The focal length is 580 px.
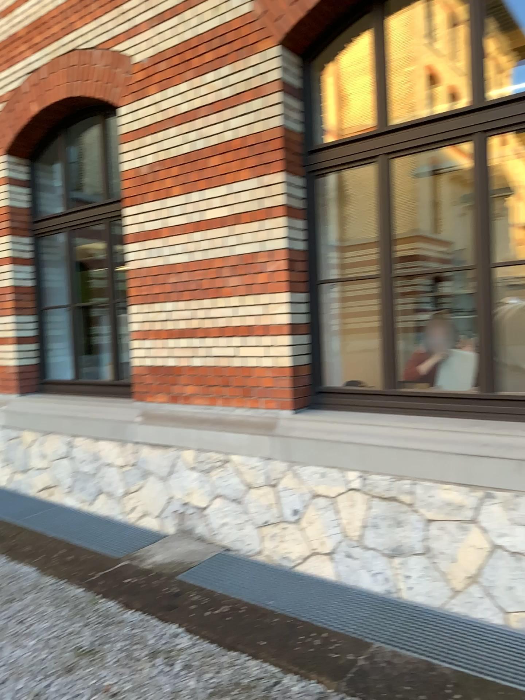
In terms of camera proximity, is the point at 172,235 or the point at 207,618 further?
the point at 172,235

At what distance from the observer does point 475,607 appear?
118 inches

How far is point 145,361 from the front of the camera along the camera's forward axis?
15.2ft

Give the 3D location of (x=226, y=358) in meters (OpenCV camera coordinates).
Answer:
(-0.24, 0.11, 4.10)

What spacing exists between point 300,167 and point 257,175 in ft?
0.97

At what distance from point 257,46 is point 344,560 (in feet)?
10.9

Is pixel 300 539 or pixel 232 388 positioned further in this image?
pixel 232 388

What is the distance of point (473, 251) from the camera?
10.9ft

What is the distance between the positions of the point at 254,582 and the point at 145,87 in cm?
367

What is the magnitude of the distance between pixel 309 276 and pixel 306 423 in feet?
3.25

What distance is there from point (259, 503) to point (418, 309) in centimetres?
171

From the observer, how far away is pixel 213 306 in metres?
4.15

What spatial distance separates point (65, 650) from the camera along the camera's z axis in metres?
2.82

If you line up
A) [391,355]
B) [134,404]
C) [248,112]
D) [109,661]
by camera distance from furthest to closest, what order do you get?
[134,404]
[248,112]
[391,355]
[109,661]

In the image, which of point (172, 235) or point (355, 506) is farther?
point (172, 235)

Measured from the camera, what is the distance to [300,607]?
3127mm

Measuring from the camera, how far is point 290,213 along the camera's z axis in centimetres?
377

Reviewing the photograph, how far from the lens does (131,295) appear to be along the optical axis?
4.67 metres

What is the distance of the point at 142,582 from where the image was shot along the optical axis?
137 inches

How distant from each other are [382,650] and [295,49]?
3.56 m

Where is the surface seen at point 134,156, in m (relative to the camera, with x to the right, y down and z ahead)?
(-1.00, -1.47, 4.57)

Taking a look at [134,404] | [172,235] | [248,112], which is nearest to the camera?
[248,112]

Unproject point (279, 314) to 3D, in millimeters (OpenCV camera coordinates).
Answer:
(116, -184, 3826)
